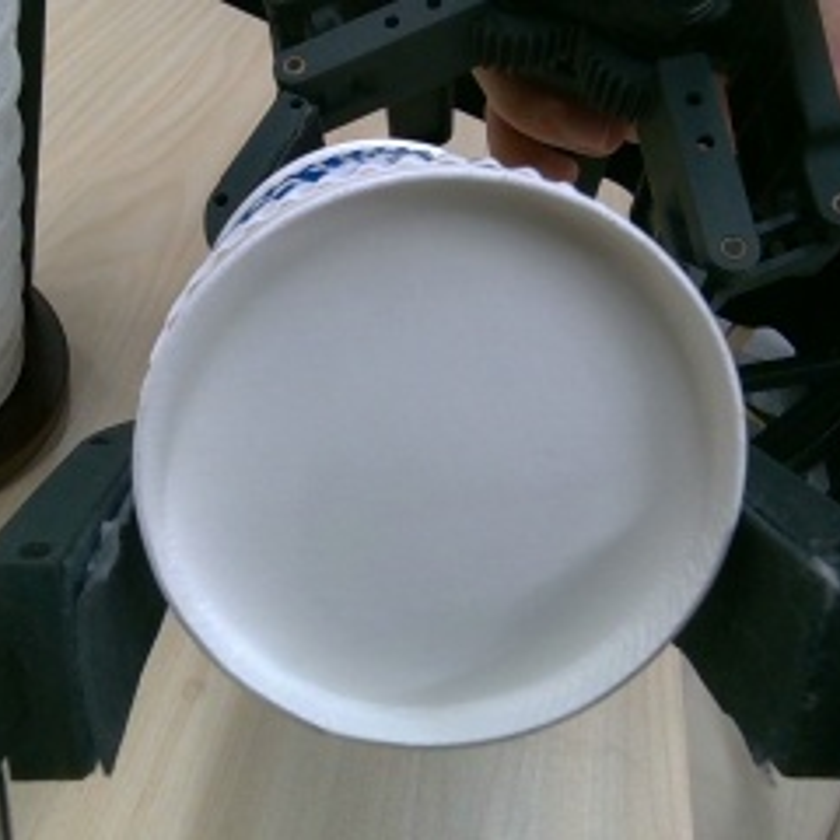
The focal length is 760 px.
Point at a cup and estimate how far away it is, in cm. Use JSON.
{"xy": [439, 460], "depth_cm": 7.4}
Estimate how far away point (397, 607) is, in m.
0.078
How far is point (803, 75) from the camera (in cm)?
13.9
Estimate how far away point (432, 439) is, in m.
0.074
